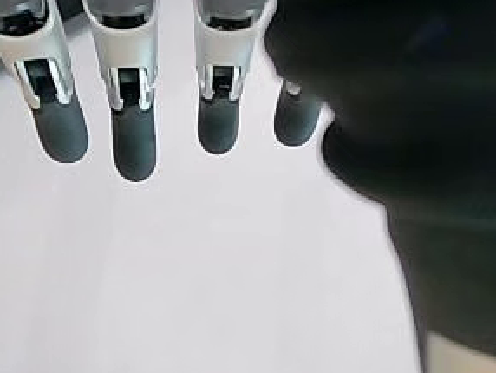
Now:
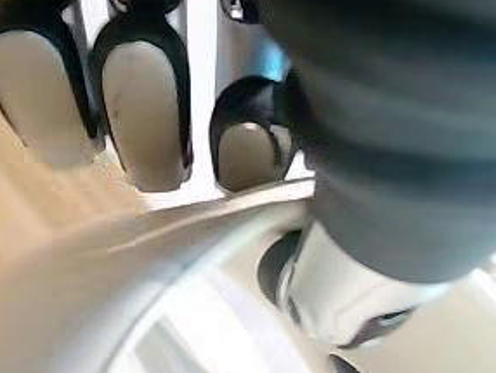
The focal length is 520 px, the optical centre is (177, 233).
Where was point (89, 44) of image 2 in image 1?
moved
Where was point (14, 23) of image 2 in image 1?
moved
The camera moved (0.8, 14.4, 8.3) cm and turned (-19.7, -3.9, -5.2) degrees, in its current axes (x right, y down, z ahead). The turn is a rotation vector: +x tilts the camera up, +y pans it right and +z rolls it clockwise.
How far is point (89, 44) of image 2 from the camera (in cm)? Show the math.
Match in image 1: it moved, so can't triangulate
Depth by eye: about 8.9 cm
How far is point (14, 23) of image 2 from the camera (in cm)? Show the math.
Match in image 1: it moved, so can't triangulate
Depth by eye: about 7.9 cm
